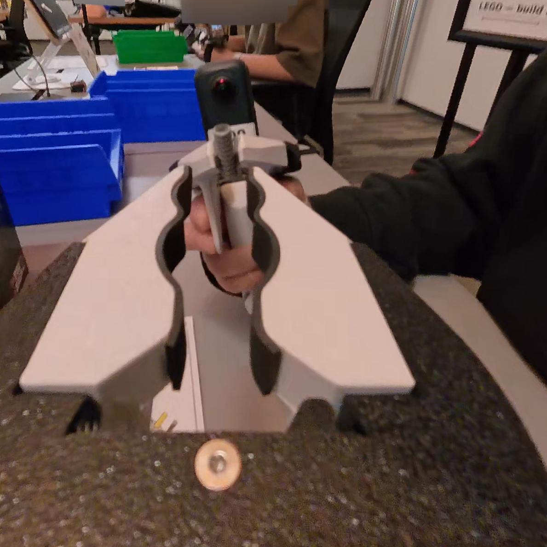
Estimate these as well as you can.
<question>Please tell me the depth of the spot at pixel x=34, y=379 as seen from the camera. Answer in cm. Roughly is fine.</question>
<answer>6 centimeters</answer>
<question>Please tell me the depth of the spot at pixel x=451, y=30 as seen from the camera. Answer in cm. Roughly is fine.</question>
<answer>70 centimeters</answer>
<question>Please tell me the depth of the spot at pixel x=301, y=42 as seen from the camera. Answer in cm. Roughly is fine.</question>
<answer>97 centimeters</answer>
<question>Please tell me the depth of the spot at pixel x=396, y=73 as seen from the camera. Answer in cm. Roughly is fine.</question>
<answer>365 centimeters</answer>
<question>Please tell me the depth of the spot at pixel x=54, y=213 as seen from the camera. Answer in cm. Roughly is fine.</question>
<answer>42 centimeters</answer>
